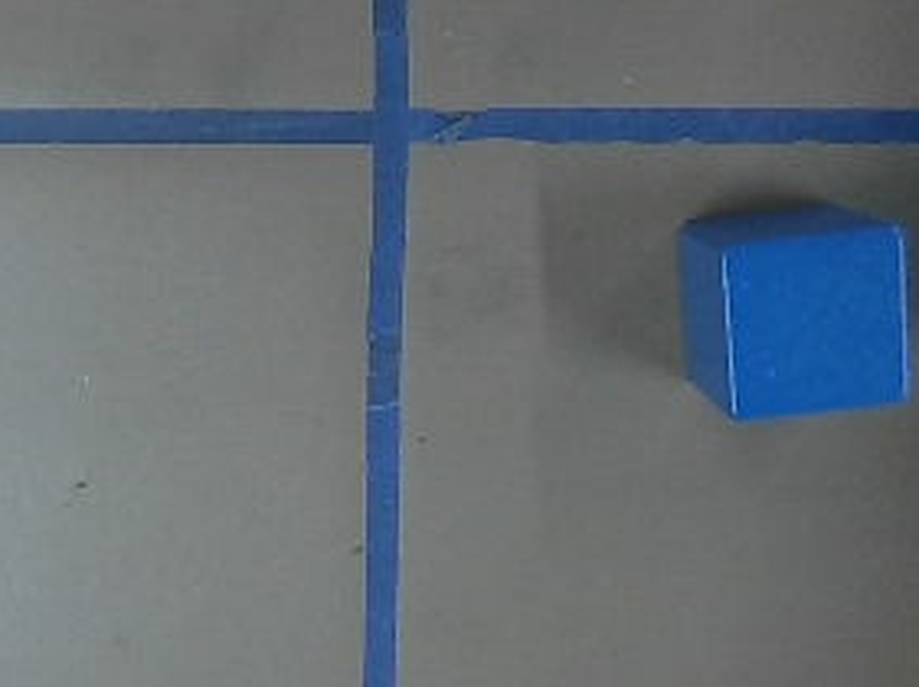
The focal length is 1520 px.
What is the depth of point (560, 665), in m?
0.485
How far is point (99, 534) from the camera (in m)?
0.476
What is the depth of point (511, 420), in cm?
46.7
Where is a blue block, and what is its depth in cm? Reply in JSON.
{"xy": [796, 296], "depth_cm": 40.9}
